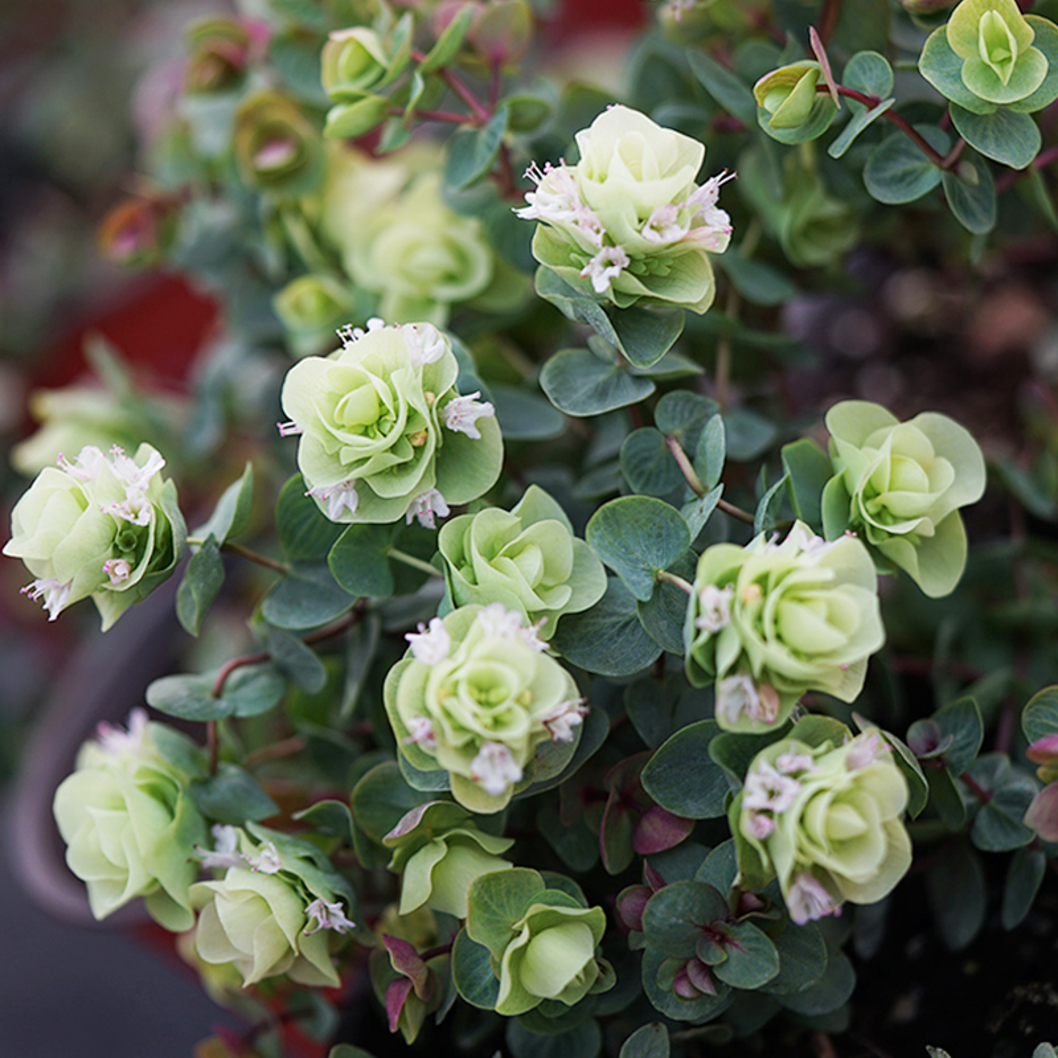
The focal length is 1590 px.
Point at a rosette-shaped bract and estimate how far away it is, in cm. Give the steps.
Location: (389, 427)
Edge pixels: (288, 374), (495, 480)
Size in the image = sqrt((495 - 288)^2 + (480 - 374)^2) = 233 px
True size ≈ 3.2 cm
Distance from the camera = focal length * true size / size in the image = 1590 * 3.2 / 233 = 21.8 cm
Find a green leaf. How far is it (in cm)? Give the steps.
Location: (590, 384)
Edge pixels: (540, 376), (651, 393)
Size in the image = sqrt((651 - 540)^2 + (393 - 376)^2) = 112 px
True size ≈ 1.7 cm
Distance from the camera = focal length * true size / size in the image = 1590 * 1.7 / 112 = 24.1 cm
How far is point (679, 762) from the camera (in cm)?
22.7
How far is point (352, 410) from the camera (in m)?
0.22
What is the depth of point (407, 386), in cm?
21.7
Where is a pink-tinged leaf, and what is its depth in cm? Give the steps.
Location: (824, 64)
Edge pixels: (810, 27), (840, 109)
Size in the image = sqrt((840 - 810)^2 + (109 - 27)^2) = 87 px
True size ≈ 1.3 cm
Distance from the camera = focal length * true size / size in the image = 1590 * 1.3 / 87 = 23.8 cm
